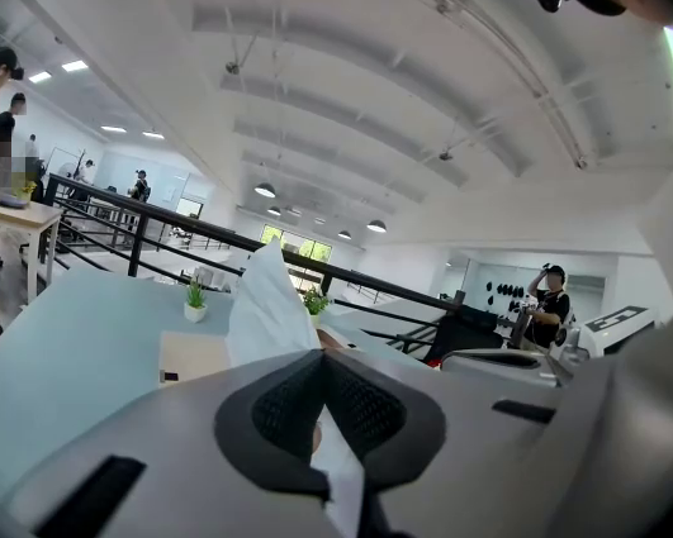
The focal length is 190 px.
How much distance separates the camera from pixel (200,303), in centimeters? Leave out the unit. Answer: 47.5
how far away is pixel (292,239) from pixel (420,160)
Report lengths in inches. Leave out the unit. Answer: 195.5
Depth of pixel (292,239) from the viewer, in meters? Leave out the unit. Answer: 6.929
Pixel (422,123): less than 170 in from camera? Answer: yep
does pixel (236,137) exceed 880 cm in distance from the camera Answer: nope
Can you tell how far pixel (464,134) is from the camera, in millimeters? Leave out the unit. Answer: 2599
